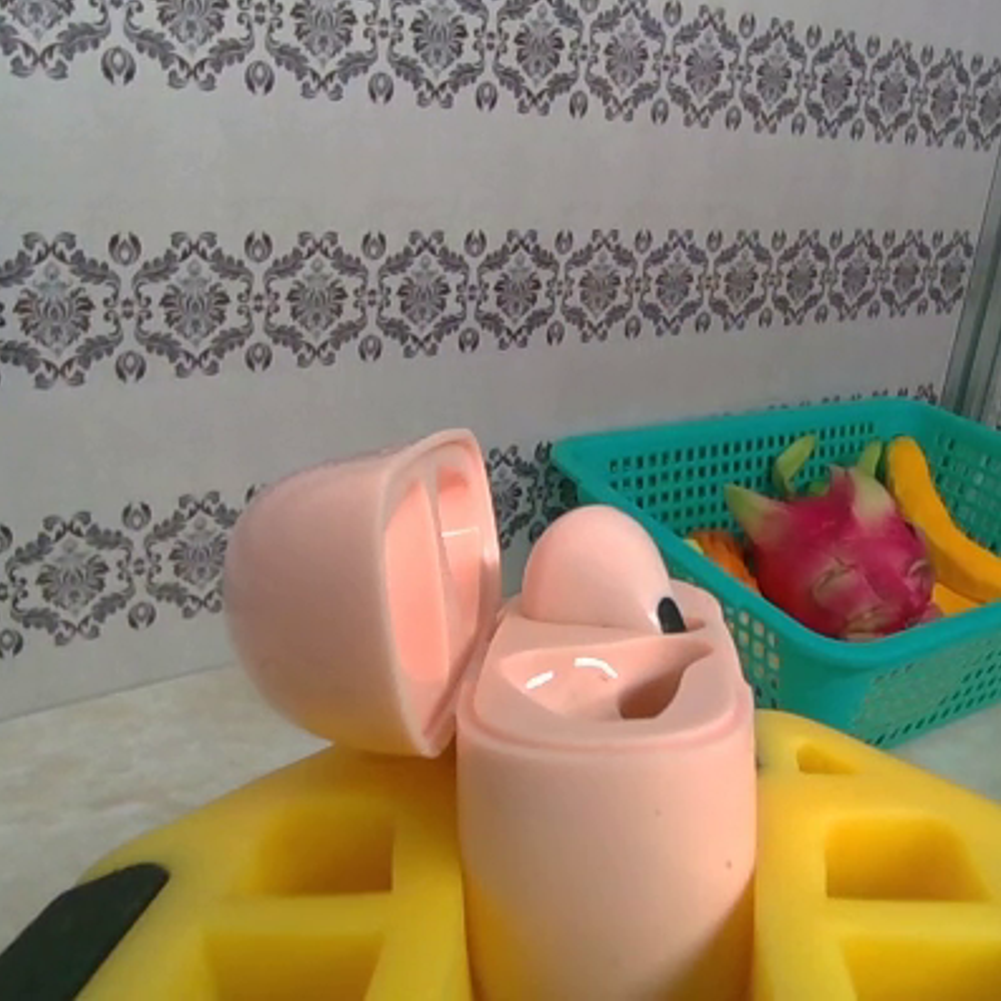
- is the lid less than 0.009 m across
[A] No [B] Yes
- [A] No
- For the lid, the stationary target, which direction must the pale pink earbud be moved horizontally in the image?
[A] left [B] right
- [A] left
- Taking the lid as the fixed target, in which direction, right or left, must the pink charging case located at (591, 699) travel within the frame?
[A] right [B] left
- [B] left
